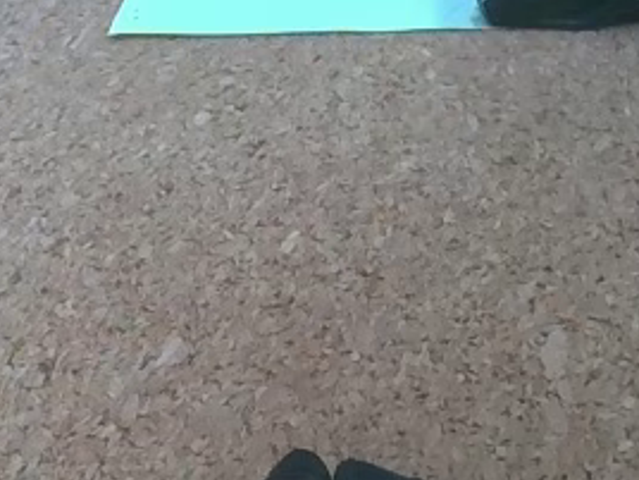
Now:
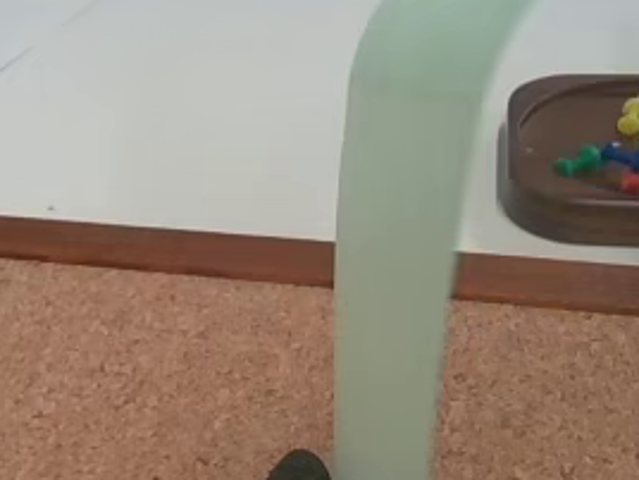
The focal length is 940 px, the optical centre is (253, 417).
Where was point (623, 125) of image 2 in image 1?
out of view
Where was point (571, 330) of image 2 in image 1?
out of view
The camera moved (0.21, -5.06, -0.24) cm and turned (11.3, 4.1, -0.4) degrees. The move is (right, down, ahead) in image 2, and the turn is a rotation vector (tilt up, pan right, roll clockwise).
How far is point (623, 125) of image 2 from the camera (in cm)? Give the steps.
Match in image 1: out of view, so can't triangulate
Depth by eye: about 28.9 cm
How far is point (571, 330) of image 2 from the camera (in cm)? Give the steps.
Match in image 1: out of view, so can't triangulate
Depth by eye: about 21.4 cm
